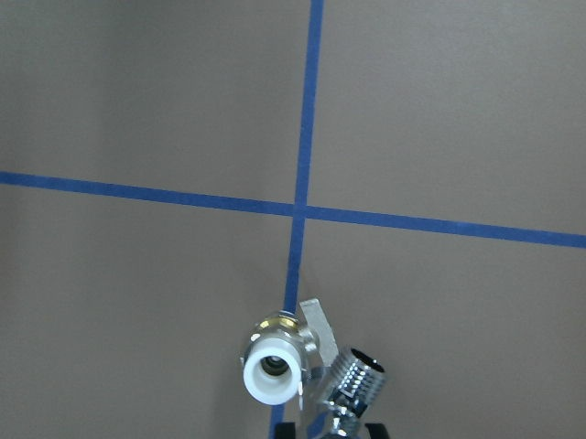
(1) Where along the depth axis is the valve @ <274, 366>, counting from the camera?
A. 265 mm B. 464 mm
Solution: A
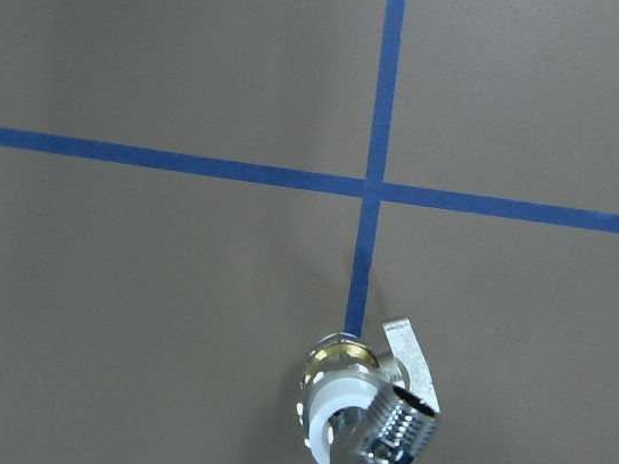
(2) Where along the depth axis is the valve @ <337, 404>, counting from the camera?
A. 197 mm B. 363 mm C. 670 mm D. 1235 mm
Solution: A
